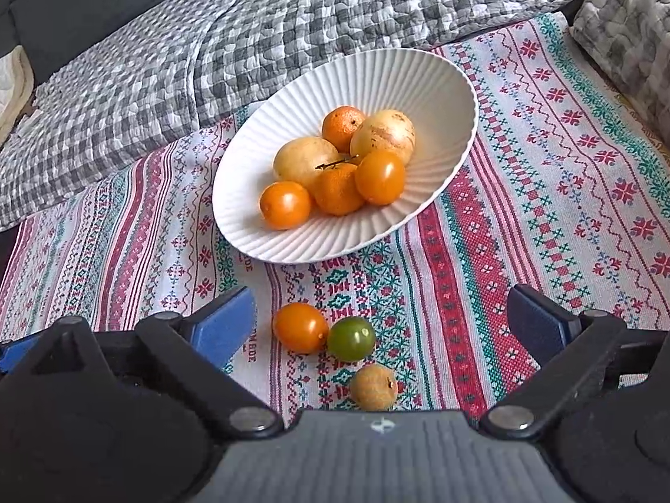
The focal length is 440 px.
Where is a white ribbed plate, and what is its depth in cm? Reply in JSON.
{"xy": [431, 82], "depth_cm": 33.2}
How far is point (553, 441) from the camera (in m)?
0.050
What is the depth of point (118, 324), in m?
0.314
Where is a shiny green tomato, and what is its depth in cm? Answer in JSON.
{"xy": [351, 337], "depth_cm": 23.3}
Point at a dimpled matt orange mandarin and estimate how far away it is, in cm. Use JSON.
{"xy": [343, 125], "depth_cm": 32.8}
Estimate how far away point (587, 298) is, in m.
0.211
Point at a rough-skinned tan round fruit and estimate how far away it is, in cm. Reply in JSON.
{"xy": [374, 386], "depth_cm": 20.7}
